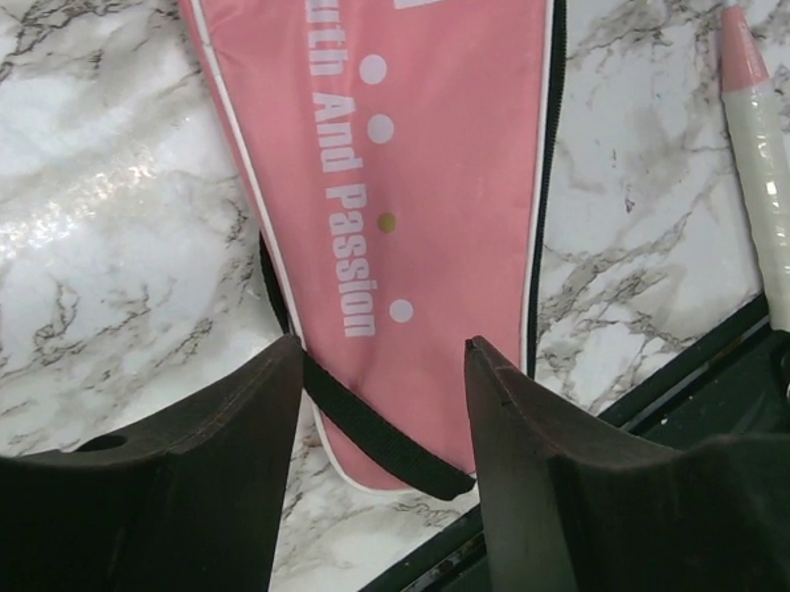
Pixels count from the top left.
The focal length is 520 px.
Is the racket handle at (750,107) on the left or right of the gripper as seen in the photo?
Right

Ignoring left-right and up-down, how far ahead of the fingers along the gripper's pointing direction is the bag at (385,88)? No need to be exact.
12cm

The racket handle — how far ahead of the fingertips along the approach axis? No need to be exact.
18cm

